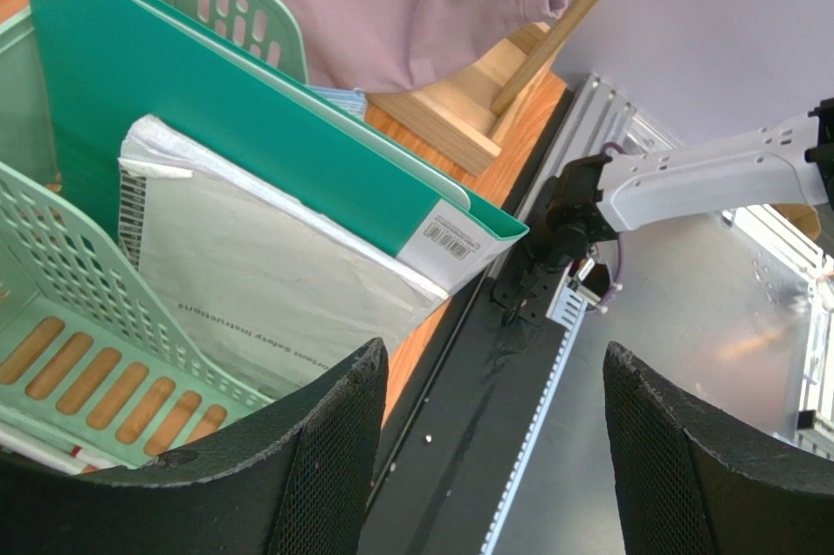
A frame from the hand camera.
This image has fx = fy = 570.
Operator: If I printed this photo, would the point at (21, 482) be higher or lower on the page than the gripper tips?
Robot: lower
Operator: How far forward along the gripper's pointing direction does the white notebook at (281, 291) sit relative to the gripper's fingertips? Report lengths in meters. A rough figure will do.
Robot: 0.14 m
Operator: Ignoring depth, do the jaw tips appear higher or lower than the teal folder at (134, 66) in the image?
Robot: lower
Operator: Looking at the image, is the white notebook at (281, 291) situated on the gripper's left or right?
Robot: left
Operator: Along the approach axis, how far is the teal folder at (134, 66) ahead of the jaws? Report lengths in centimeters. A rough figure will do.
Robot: 16 cm
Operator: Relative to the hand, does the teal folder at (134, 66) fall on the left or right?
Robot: left
